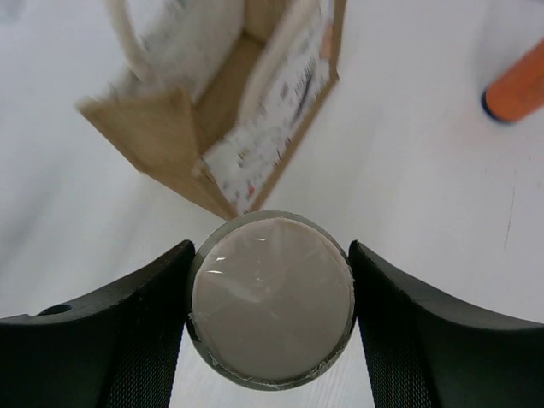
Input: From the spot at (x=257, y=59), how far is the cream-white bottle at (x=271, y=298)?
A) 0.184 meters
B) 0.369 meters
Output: B) 0.369 meters
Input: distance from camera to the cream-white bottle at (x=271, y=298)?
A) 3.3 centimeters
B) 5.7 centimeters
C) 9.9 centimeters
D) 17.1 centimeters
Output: C) 9.9 centimeters
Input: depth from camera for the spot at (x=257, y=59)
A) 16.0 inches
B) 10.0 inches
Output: A) 16.0 inches
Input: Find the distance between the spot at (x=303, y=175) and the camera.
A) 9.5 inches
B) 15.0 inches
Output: B) 15.0 inches
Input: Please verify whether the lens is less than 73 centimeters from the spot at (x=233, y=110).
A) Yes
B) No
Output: A) Yes
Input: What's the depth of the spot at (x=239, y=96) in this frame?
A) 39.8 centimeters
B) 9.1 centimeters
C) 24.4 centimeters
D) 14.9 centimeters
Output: A) 39.8 centimeters
